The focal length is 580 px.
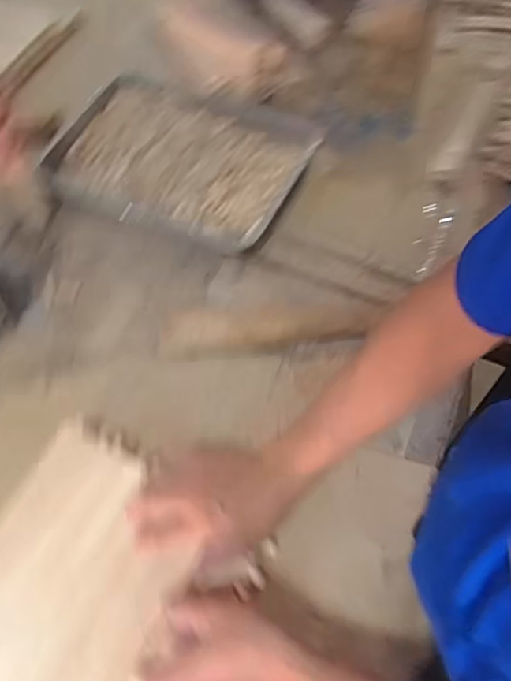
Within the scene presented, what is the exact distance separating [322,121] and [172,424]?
2.043 feet

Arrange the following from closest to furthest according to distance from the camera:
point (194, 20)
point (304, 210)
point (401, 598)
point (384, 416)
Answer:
point (384, 416) → point (401, 598) → point (304, 210) → point (194, 20)

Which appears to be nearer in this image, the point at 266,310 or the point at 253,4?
the point at 266,310

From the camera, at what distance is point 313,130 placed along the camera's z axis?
3.405 ft

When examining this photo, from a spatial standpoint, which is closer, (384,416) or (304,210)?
(384,416)

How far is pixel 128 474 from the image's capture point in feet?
2.067

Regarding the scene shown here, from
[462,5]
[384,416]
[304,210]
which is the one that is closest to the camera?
[384,416]

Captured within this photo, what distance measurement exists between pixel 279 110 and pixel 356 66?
18.5 cm

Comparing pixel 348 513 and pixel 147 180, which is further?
pixel 147 180

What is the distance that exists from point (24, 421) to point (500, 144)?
0.783m

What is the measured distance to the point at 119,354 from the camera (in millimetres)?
794

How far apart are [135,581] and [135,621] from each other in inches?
1.47

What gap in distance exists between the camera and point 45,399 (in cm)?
76.1

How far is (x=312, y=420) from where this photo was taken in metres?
0.520

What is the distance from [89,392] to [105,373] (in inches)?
1.26

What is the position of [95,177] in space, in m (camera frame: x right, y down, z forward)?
(-0.256, -0.261, 0.963)

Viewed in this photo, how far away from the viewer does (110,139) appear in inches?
39.22

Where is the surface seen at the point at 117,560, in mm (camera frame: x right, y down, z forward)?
(-141, 223, 589)

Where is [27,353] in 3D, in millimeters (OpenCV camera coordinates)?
(-305, 18, 794)

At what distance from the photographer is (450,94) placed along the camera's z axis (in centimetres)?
106.5

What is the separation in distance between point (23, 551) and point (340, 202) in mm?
658

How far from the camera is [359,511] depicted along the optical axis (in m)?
0.644

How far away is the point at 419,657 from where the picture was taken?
608mm
